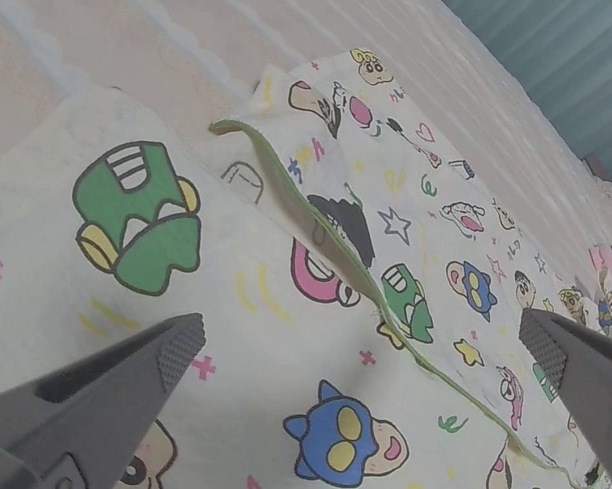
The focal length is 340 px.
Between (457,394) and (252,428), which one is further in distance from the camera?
(457,394)

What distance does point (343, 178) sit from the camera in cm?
20.2

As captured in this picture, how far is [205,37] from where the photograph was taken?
0.632 feet

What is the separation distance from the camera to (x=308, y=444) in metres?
0.13

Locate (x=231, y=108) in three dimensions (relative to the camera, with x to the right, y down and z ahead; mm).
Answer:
(-45, -76, 184)

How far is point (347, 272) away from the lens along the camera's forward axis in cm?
17.9

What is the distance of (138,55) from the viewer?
15.9cm

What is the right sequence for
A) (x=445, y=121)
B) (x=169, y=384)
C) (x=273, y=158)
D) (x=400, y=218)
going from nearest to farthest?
(x=169, y=384)
(x=273, y=158)
(x=400, y=218)
(x=445, y=121)

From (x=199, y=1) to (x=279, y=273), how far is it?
20.8 centimetres

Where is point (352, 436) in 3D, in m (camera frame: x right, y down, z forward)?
(0.018, 0.086, 0.144)

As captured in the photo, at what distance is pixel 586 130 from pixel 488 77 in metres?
1.15

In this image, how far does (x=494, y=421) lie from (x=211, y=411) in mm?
180

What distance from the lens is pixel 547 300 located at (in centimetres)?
31.7

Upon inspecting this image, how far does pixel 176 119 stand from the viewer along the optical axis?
0.16m

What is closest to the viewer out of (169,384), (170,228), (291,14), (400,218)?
(169,384)

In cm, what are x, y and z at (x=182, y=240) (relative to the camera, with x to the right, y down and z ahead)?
(-4.5, 0.0, 12.1)

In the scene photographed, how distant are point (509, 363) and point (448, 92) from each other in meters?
0.36

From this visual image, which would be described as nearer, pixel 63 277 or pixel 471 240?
pixel 63 277

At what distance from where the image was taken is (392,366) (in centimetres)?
17.0

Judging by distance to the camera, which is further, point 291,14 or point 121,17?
point 291,14

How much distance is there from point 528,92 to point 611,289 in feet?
4.16

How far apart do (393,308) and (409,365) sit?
3.2 centimetres

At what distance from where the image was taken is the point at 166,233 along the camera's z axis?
11.9 cm
